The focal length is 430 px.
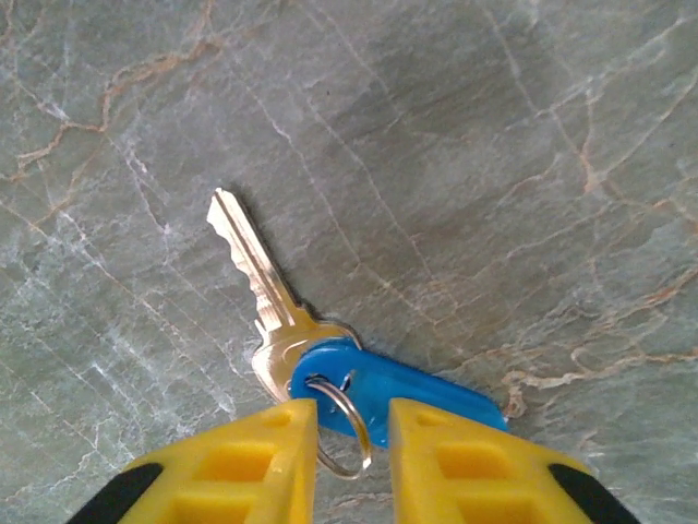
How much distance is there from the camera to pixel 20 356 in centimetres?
11.5

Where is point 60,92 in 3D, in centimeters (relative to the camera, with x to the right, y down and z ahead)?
(-5.8, -3.3, 8.4)

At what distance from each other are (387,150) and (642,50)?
0.041 m

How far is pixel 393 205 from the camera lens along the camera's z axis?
79 millimetres

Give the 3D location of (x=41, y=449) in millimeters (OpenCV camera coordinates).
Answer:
(-94, 58, 128)

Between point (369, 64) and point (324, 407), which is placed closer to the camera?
point (369, 64)

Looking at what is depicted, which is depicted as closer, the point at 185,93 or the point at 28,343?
the point at 185,93

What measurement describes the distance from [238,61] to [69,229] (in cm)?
5.7

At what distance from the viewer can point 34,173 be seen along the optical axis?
0.303 feet

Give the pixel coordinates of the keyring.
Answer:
[363,437]

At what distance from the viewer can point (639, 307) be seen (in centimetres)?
7.7

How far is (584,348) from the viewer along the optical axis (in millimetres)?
82

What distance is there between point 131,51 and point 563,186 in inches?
3.21

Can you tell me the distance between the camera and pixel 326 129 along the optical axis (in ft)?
0.251

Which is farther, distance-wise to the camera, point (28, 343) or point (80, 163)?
point (28, 343)

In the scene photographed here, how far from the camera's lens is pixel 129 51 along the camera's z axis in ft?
0.258

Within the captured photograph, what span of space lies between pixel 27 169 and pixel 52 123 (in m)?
0.014

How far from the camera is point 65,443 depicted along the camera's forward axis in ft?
0.409
